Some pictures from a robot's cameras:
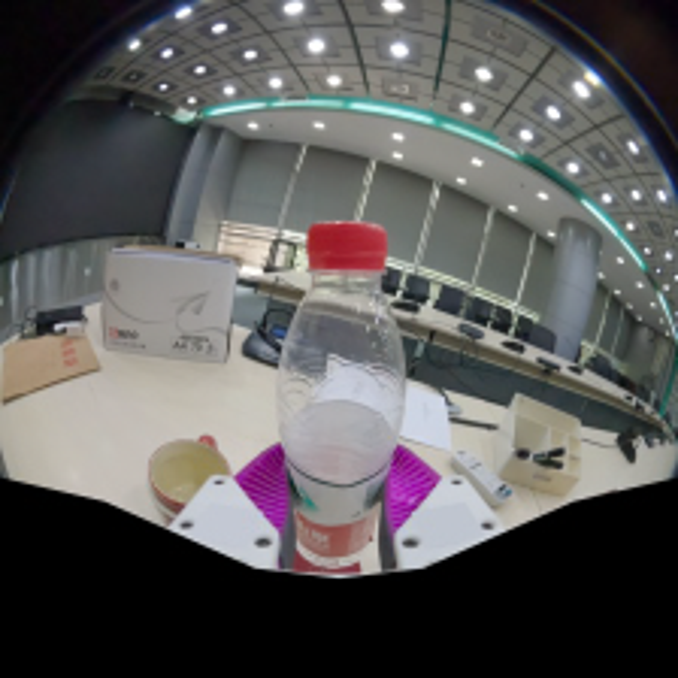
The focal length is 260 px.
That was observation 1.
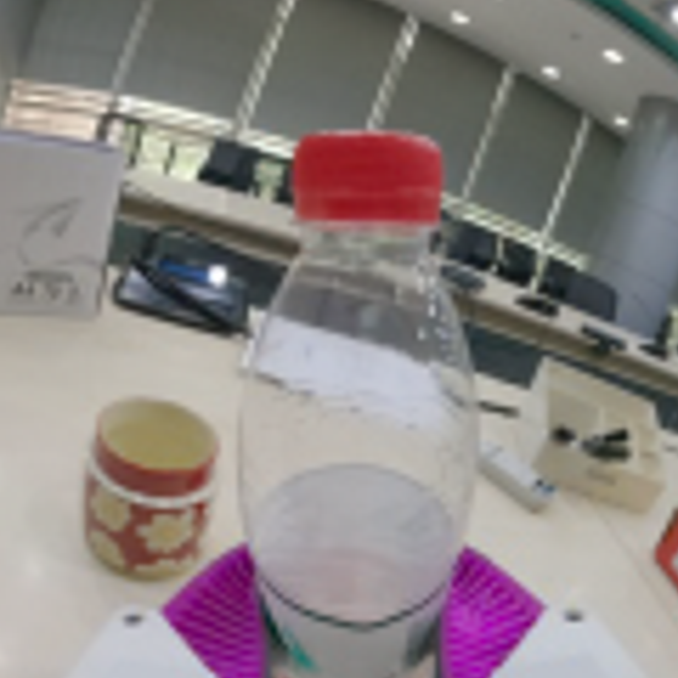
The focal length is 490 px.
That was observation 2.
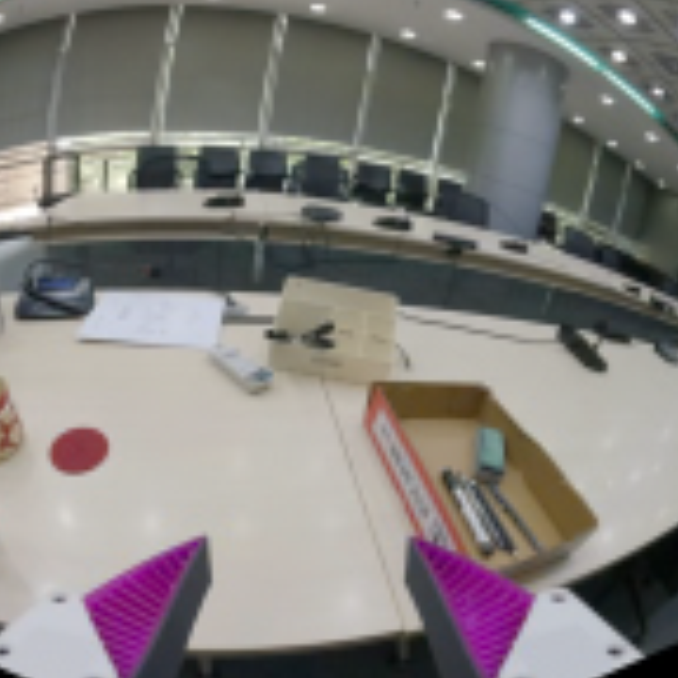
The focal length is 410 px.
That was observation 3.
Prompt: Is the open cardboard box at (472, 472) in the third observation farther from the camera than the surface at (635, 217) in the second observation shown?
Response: no

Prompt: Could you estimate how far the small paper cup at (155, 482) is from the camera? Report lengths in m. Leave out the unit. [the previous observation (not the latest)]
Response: 0.25

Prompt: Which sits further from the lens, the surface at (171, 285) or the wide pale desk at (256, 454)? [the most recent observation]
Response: surface at (171, 285)

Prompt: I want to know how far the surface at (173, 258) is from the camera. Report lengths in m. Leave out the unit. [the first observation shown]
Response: 0.42

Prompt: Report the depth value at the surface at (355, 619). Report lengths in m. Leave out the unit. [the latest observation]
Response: 0.34

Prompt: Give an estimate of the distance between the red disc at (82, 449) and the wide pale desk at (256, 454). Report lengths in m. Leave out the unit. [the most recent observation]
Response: 0.25

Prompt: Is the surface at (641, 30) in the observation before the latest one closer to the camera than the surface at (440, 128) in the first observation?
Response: no

